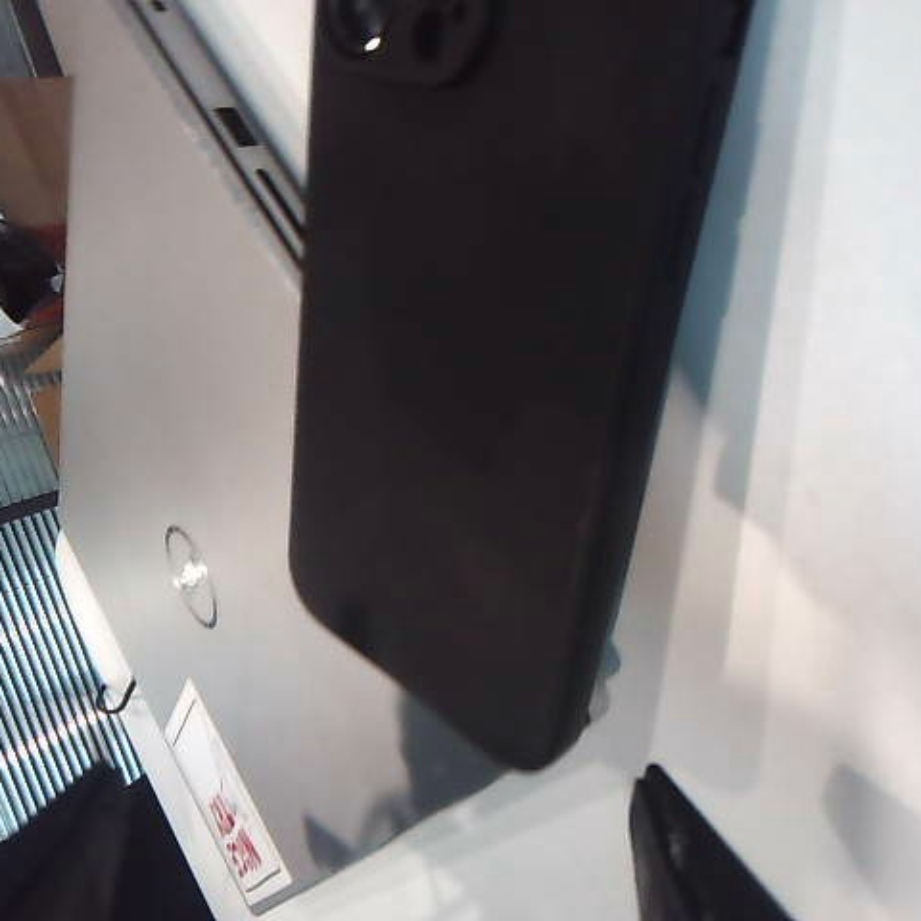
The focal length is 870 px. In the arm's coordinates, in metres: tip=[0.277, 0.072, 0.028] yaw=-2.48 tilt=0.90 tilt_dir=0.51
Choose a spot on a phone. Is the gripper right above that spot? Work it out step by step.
Phone: at (503, 365)
Going straight down, the gripper lands at: (794, 570)
Gap right in the picture ≈ -0.045 m
Gap up in the picture ≈ 0.026 m
Picture right, in the arm's axes = (cos(yaw), sin(yaw)) = (cos(-2.48), sin(-2.48)) = (-0.789, -0.614)
Picture up, in the arm's axes = (-sin(yaw), cos(yaw)) = (0.614, -0.789)
Move = gap right · picture right + gap up · picture up = -0.045 · (-0.789, -0.614) + 0.026 · (0.614, -0.789) = (0.051, 0.007) m
Target = tip + move = (0.277, 0.072) + (0.051, 0.007) = (0.328, 0.079) m
Length of the move = √(0.051² + 0.007²) = 0.051 m
Lined up (within 0.02 m)? 0.051 ≥ 0.02, so no
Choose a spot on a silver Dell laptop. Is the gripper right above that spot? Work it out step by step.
Silver Dell laptop: at (173, 482)
Going straight down, the gripper lands at: (794, 570)
Gap right in the picture ≈ -0.216 m
Gap up in the picture ≈ -0.063 m (as if seen from straight overhead; perspective puts the point's pixel above the landing spot)
Picture right, in the arm's axes = (cos(yaw), sin(yaw)) = (cos(-2.48), sin(-2.48)) = (-0.789, -0.614)
Picture up, in the arm's axes = (-sin(yaw), cos(yaw)) = (0.614, -0.789)
Move = gap right · picture right + gap up · picture up = -0.216 · (-0.789, -0.614) + (-0.063) · (0.614, -0.789) = (0.132, 0.182) m
Target = tip + move = (0.277, 0.072) + (0.132, 0.182) = (0.409, 0.254) m
Length of the move = √(0.132² + 0.182²) = 0.225 m
Lined up (within 0.02 m)? 0.225 ≥ 0.02, so no
